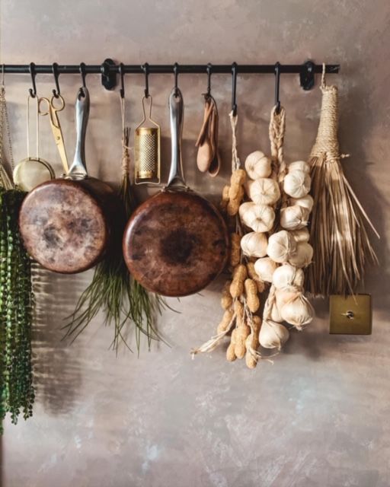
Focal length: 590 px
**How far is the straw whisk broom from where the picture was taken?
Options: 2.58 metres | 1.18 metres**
1.18 metres

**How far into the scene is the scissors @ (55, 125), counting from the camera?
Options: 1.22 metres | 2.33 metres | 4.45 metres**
1.22 metres

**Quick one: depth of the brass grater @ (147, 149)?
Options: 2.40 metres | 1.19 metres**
1.19 metres

